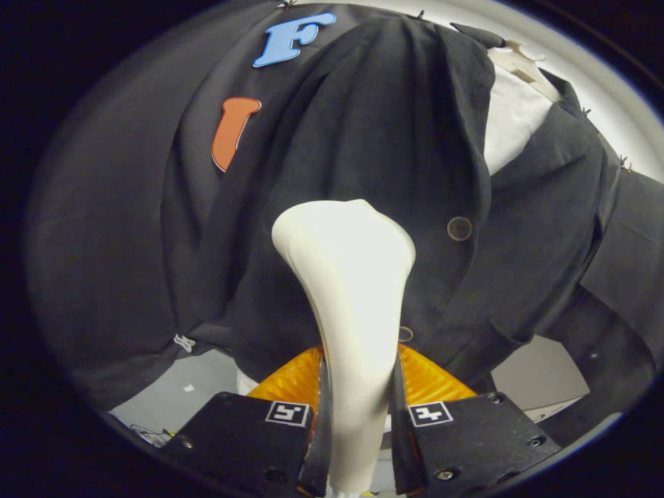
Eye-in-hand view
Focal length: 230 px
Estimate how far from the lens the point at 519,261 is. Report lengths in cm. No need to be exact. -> About 16 cm.
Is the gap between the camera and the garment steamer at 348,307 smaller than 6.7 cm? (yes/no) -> No
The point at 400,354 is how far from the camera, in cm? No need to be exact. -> It's about 12 cm away.
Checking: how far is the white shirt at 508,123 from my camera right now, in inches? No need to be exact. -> About 5 in from the camera.
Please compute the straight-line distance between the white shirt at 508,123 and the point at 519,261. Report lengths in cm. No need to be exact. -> They're about 16 cm apart.
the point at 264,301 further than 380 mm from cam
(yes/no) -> No
